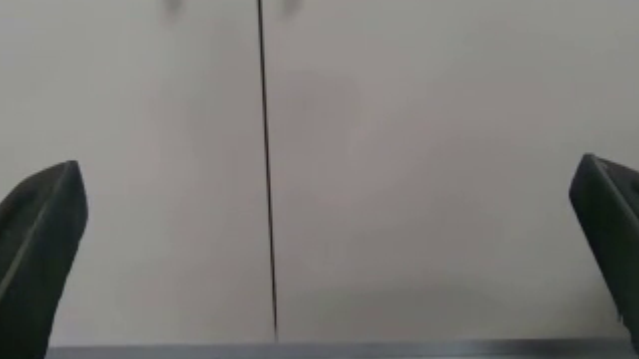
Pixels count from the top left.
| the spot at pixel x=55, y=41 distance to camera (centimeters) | 48.7 |
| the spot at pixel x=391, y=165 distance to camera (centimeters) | 59.1 |
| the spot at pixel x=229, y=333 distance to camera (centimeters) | 74.9 |
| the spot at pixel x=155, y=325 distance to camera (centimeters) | 73.0 |
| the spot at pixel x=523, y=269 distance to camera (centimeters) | 69.5 |
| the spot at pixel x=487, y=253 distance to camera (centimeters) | 67.6 |
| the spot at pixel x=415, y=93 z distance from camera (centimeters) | 54.0 |
